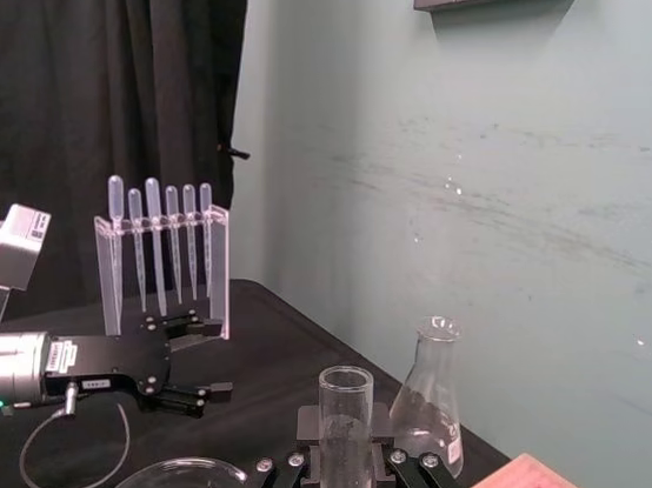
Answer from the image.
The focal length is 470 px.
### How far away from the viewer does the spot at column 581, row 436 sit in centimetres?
67.6 cm

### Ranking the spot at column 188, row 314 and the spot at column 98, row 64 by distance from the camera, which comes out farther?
The spot at column 98, row 64

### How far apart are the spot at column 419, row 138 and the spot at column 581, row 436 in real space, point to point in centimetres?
55.4 cm

